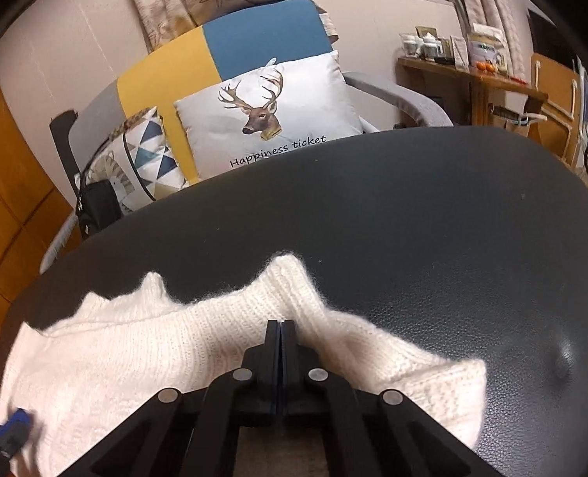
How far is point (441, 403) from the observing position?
0.231ft

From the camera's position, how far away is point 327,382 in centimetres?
6.3

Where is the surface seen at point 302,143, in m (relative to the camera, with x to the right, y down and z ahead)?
(0.026, -0.264, 0.632)

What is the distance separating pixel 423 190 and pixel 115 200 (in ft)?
2.88

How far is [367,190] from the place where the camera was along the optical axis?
201 millimetres

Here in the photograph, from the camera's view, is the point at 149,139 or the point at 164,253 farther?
the point at 149,139

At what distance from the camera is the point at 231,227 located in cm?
21.5

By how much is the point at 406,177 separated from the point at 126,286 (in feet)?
0.98

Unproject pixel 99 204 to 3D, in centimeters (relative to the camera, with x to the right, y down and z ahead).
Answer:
(-62.5, -13.1, 58.4)

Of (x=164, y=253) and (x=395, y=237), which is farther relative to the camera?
(x=164, y=253)

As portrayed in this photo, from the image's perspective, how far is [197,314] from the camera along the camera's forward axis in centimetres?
13.5

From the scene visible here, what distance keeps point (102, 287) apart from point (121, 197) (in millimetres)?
625

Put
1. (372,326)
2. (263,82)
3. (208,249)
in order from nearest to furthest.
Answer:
(372,326) < (208,249) < (263,82)

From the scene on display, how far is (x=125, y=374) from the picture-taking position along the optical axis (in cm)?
10.5

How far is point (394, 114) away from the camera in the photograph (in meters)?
1.04

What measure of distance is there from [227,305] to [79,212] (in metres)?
0.92

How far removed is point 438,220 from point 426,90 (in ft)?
3.75

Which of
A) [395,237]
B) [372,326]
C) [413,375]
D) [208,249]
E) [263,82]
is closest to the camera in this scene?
[413,375]

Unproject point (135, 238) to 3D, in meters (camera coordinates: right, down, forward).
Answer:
(-0.206, -0.005, 0.264)

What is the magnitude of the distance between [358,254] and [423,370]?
8.8 centimetres

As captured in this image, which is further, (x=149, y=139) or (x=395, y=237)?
(x=149, y=139)

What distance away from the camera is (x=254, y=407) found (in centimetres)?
5.5

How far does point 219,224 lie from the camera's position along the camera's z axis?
224mm
